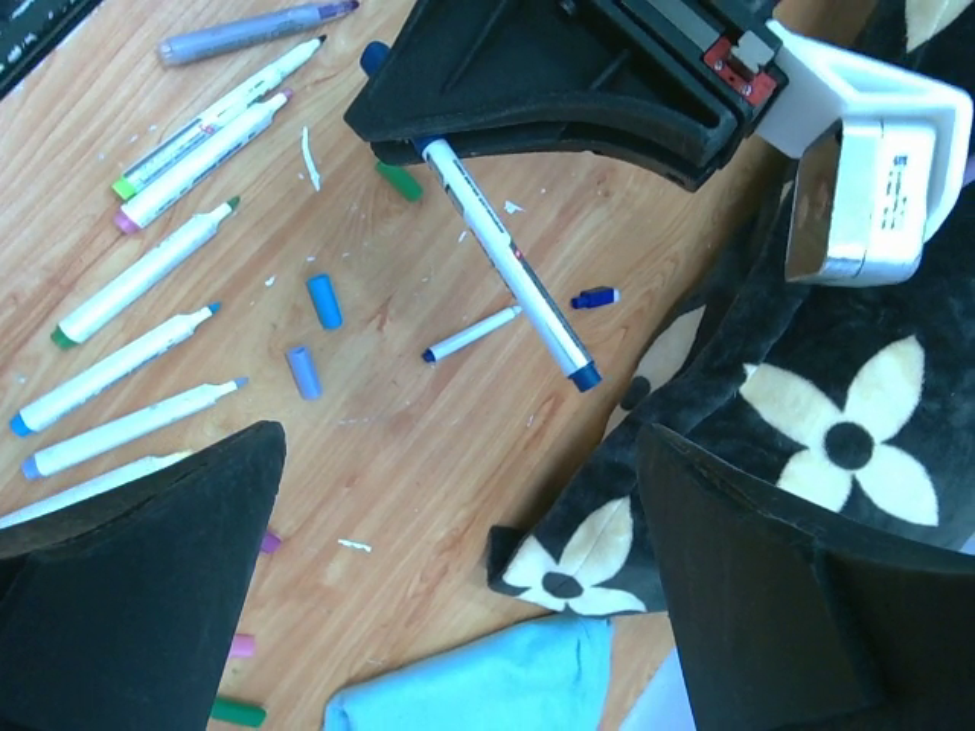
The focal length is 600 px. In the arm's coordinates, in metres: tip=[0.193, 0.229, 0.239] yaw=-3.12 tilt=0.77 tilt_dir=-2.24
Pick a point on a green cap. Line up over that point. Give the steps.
Green cap: pixel (124, 189)
Spot straight below the gripper: (256, 294)
Error right in the picture ≈ -0.058 m
Error up in the picture ≈ 0.058 m
Picture right, in the arm's axes = (cos(yaw), sin(yaw)) = (cos(-3.12), sin(-3.12)) = (-1.000, -0.022)
Picture up, in the arm's axes = (-sin(yaw), cos(yaw)) = (0.022, -1.000)
Move = error right * picture right + error up * picture up = -0.058 * (-1.000, -0.022) + 0.058 * (0.022, -1.000) = (0.059, -0.057) m
Goal = tip + move = (0.193, 0.229) + (0.059, -0.057) = (0.252, 0.172) m
Distance to move = sqrt(0.059^2 + (-0.057)^2) = 0.082 m
Already lined up (within 0.02 m)? 0.082 >= 0.02, so no
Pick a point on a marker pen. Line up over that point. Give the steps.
Marker pen: pixel (201, 160)
Spot straight below the gripper: (256, 294)
Error right in the picture ≈ -0.021 m
Error up in the picture ≈ 0.071 m
Picture right, in the arm's axes = (cos(yaw), sin(yaw)) = (cos(-3.12), sin(-3.12)) = (-1.000, -0.022)
Picture up, in the arm's axes = (-sin(yaw), cos(yaw)) = (0.022, -1.000)
Move = error right * picture right + error up * picture up = -0.021 * (-1.000, -0.022) + 0.071 * (0.022, -1.000) = (0.023, -0.071) m
Goal = tip + move = (0.193, 0.229) + (0.023, -0.071) = (0.216, 0.158) m
Distance to move = sqrt(0.023^2 + (-0.071)^2) = 0.075 m
Already lined up (within 0.02 m)? 0.075 >= 0.02, so no
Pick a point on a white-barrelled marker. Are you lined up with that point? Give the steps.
White-barrelled marker: pixel (58, 402)
Spot straight below the gripper: (256, 294)
Error right in the picture ≈ -0.101 m
Error up in the picture ≈ -0.043 m
Picture right, in the arm's axes = (cos(yaw), sin(yaw)) = (cos(-3.12), sin(-3.12)) = (-1.000, -0.022)
Picture up, in the arm's axes = (-sin(yaw), cos(yaw)) = (0.022, -1.000)
Move = error right * picture right + error up * picture up = -0.101 * (-1.000, -0.022) + (-0.043) * (0.022, -1.000) = (0.100, 0.045) m
Goal = tip + move = (0.193, 0.229) + (0.100, 0.045) = (0.293, 0.274) m
Distance to move = sqrt(0.100^2 + 0.045^2) = 0.110 m
Lined up (within 0.02 m)? 0.110 >= 0.02, so no
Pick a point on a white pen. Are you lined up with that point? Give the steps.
White pen: pixel (76, 450)
Spot straight below the gripper: (256, 294)
Error right in the picture ≈ -0.098 m
Error up in the picture ≈ -0.069 m
Picture right, in the arm's axes = (cos(yaw), sin(yaw)) = (cos(-3.12), sin(-3.12)) = (-1.000, -0.022)
Picture up, in the arm's axes = (-sin(yaw), cos(yaw)) = (0.022, -1.000)
Move = error right * picture right + error up * picture up = -0.098 * (-1.000, -0.022) + (-0.069) * (0.022, -1.000) = (0.096, 0.071) m
Goal = tip + move = (0.193, 0.229) + (0.096, 0.071) = (0.289, 0.300) m
Distance to move = sqrt(0.096^2 + 0.071^2) = 0.119 m
Lined up (within 0.02 m)? 0.119 >= 0.02, so no
